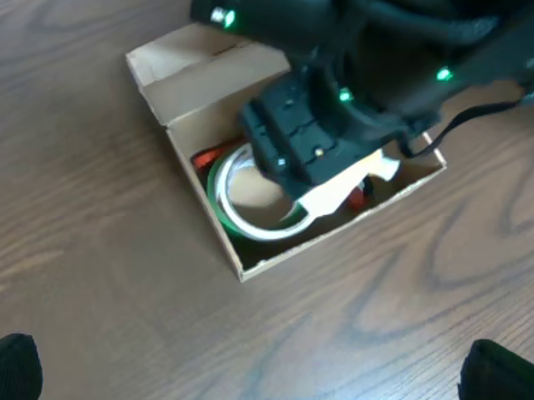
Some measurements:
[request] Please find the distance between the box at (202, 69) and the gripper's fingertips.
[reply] Around 15.7 inches, I'd say.
